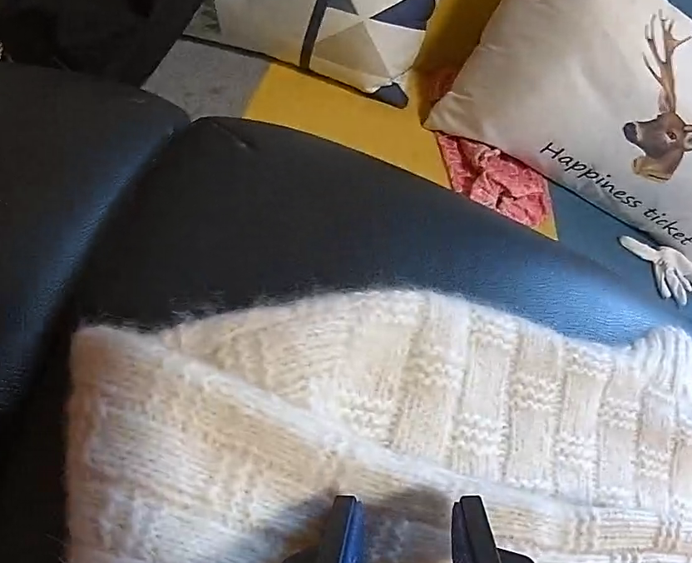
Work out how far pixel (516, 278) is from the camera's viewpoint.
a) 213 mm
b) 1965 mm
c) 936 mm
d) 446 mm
a
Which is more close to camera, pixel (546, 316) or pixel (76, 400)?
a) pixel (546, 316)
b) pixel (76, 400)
b
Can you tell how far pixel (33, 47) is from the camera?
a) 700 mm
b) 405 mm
b
